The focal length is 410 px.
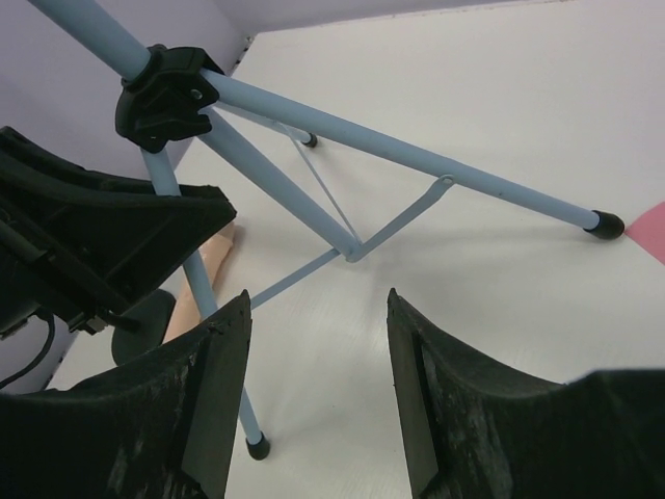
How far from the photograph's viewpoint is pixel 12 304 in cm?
20.2

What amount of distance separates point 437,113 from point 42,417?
1.519 ft

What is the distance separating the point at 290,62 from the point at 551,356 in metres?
0.559

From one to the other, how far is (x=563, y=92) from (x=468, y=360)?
0.391m

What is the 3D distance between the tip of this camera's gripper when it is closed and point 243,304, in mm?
27

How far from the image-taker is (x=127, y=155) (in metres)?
0.678

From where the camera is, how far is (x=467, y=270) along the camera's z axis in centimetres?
36.1

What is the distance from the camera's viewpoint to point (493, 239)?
36.0 cm

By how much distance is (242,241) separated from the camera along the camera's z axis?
526 mm

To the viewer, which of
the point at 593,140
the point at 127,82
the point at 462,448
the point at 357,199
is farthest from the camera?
the point at 357,199

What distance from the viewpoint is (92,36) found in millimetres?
178

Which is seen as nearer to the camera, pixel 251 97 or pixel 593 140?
pixel 251 97

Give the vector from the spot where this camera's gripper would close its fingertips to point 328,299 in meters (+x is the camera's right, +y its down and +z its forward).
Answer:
(-0.001, 0.030, 0.274)

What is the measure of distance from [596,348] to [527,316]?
2.01 inches

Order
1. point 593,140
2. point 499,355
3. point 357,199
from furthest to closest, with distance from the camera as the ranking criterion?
point 357,199 > point 593,140 > point 499,355

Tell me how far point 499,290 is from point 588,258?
7.1 centimetres

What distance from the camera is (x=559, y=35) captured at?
40.9cm

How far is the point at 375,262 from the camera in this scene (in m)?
0.412

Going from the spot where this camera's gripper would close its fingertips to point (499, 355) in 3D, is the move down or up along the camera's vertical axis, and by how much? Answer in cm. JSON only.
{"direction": "down", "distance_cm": 6.2}

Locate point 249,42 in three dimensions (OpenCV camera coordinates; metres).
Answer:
(-0.163, -0.399, 0.771)

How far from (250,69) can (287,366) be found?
52.4 cm

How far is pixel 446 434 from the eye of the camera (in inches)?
2.87

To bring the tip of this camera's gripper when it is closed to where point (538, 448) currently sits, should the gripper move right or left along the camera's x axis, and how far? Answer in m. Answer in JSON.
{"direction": "right", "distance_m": 0.030}

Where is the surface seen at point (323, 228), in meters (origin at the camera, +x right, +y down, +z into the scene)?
(-0.009, -0.018, 0.318)

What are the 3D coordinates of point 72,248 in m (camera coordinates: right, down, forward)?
(-0.132, -0.001, 0.203)

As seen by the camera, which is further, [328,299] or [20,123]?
[20,123]

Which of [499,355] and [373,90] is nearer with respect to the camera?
[499,355]
